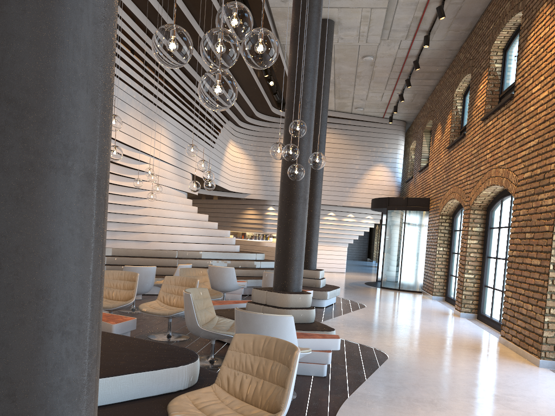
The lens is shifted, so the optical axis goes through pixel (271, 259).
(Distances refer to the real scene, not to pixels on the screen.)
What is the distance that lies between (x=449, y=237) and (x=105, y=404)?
36.8 ft

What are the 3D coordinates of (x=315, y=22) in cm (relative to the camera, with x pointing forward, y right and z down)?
(580, 53, -288)

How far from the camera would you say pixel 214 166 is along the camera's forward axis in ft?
49.1

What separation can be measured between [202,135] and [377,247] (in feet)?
62.5

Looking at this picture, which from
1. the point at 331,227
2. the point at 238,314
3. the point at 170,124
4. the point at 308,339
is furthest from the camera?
the point at 331,227

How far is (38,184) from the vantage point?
2.18 ft

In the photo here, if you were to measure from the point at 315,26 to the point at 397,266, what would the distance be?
9.51m

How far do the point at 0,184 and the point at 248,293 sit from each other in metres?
10.2

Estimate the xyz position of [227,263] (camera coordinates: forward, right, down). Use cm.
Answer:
(1122, -105, 9)

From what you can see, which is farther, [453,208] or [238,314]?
[453,208]

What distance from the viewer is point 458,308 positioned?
981 centimetres

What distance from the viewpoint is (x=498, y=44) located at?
8.82 metres

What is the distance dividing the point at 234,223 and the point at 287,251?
13921mm

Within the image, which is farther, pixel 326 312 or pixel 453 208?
pixel 453 208

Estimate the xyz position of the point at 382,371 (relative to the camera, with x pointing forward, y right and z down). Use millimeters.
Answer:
(5189, 1205, 1219)

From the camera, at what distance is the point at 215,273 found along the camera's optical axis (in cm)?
879

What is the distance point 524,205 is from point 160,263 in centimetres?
698

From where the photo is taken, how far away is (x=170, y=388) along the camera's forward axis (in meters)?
2.96

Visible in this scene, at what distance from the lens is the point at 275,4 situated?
9.55 m

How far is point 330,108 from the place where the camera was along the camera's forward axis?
57.2 feet

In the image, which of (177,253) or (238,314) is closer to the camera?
(238,314)

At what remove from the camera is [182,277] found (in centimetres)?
644

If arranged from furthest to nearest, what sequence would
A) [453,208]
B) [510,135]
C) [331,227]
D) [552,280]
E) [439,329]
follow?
[331,227]
[453,208]
[439,329]
[510,135]
[552,280]
